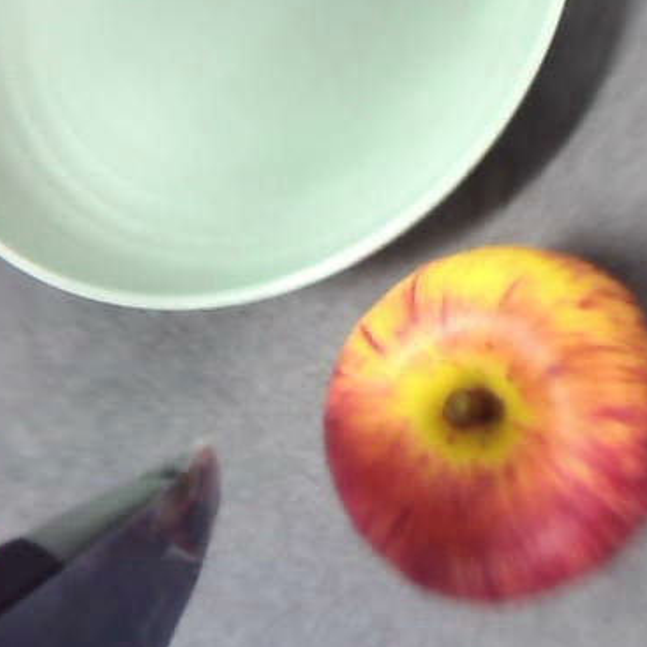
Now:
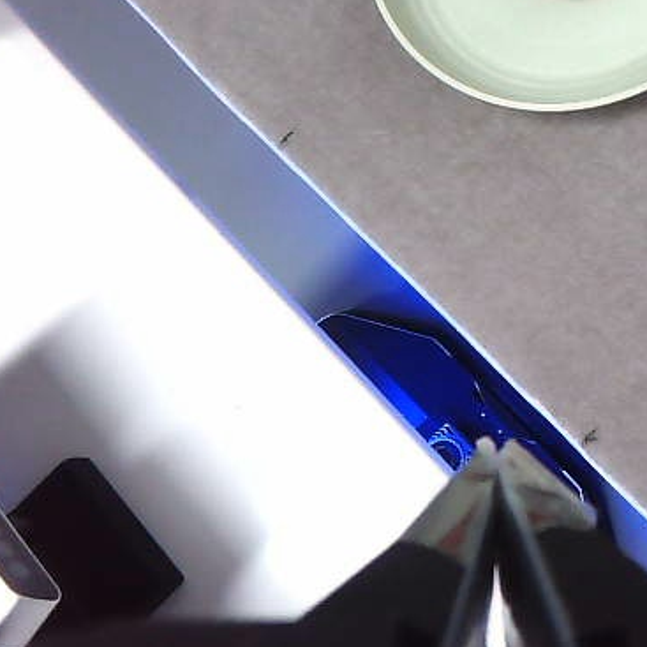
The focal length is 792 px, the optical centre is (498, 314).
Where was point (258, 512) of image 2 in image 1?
out of view
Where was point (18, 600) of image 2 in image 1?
out of view
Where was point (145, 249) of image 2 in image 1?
out of view
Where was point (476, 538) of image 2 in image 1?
on the gripper
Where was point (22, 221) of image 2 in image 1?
out of view
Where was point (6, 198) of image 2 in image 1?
out of view
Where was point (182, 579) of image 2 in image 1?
out of view
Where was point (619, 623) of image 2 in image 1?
on the gripper
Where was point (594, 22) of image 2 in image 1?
[299, 116]
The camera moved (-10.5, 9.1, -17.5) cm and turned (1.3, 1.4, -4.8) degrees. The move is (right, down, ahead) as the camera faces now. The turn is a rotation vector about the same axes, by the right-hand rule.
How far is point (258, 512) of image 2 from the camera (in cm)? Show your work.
Match in image 1: out of view, so can't triangulate
Estimated depth: about 38.8 cm
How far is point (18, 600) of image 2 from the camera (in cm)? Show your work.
Match in image 1: out of view, so can't triangulate
Estimated depth: about 33.5 cm
